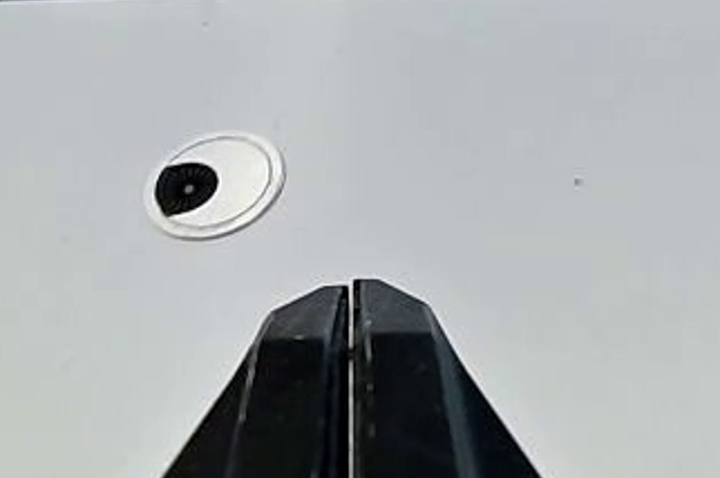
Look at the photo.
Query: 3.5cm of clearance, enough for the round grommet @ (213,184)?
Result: No.
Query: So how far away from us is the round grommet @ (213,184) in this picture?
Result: It's about 291mm away.
